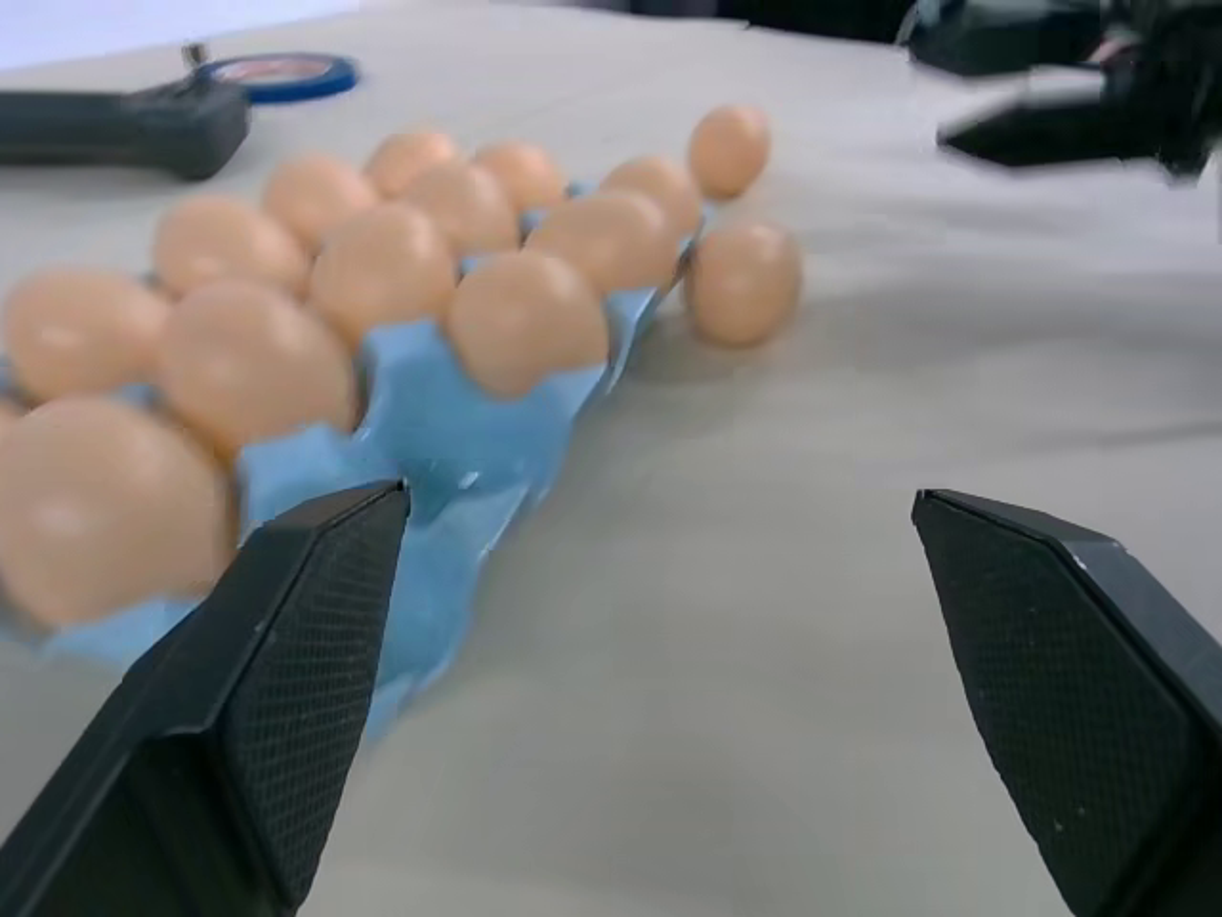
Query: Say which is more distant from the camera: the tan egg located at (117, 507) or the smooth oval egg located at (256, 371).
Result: the smooth oval egg
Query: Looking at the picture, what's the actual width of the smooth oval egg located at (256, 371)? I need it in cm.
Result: About 3.9 cm across.
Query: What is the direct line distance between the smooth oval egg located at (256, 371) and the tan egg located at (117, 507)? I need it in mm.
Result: Best guess: 40 mm.
